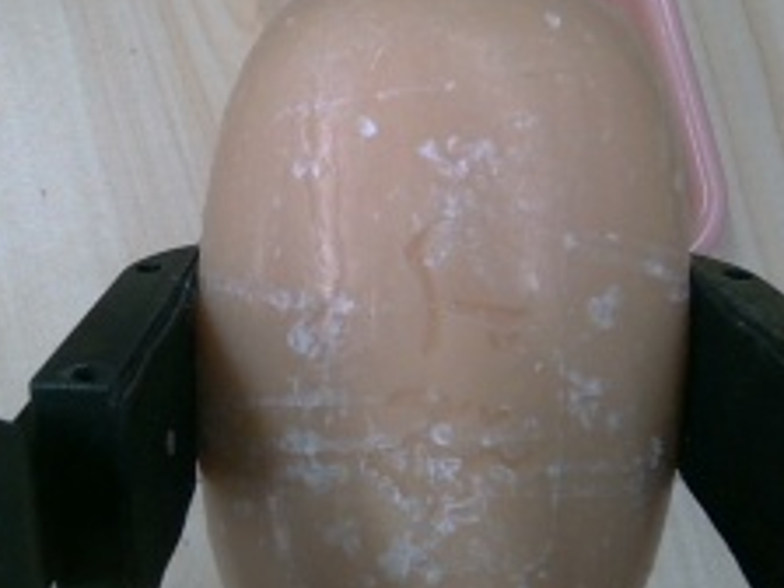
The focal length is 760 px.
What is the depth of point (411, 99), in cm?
7.3
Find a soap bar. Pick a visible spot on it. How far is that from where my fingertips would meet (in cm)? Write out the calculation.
Where the fingertips would meet: pixel (415, 285), depth ≈ 11.2 cm
Soap bar: pixel (442, 306), depth ≈ 7.2 cm
Ahead = object depth − fingertip depth = 7.2 − 11.2 = -4.0 cm
Right of the fingertips ≈ -0.1 cm
Down from the fingertips ≈ 0.0 cm
Total distance = √(ahead² + right² + down²) = √((-4.0)² + (-0.1)² + 0.0²) = 4.0 cm
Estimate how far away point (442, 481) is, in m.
0.071
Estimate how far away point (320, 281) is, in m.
0.074
